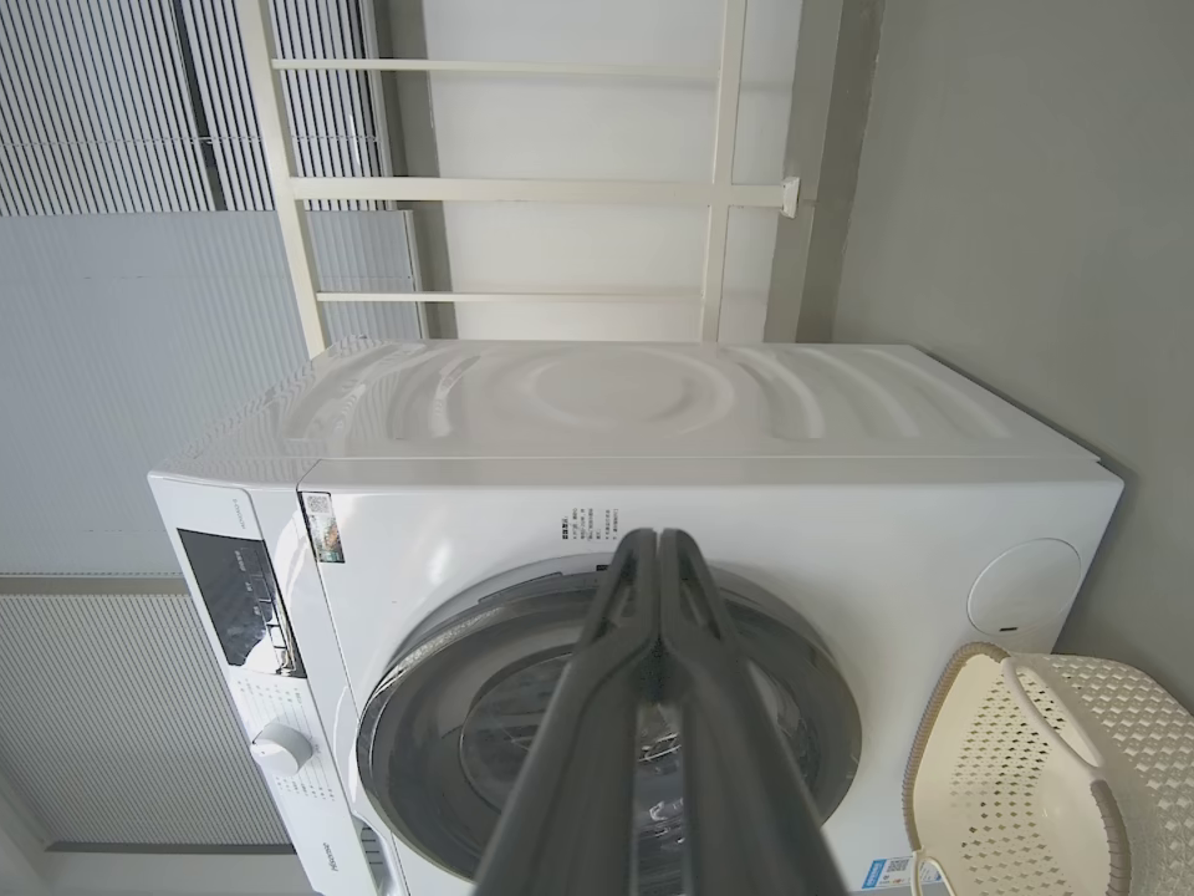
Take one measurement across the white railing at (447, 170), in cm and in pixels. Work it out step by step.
Real size ≈ 80.6 cm
Opposite edges: (270, 177), (732, 161)
Size in pixels = sqrt((732 - 270)^2 + (177 - 161)^2) = 462 px
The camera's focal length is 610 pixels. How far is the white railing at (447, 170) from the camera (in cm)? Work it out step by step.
Depth = focal length * real size / size in pixels = 610 * 80.6 / 462 = 106.4 cm
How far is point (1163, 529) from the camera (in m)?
0.470
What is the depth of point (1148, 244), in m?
0.478
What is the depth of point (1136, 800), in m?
0.366
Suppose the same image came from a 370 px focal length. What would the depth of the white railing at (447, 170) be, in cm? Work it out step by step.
Depth = focal length * real size / size in pixels = 370 * 80.6 / 462 = 64.5 cm
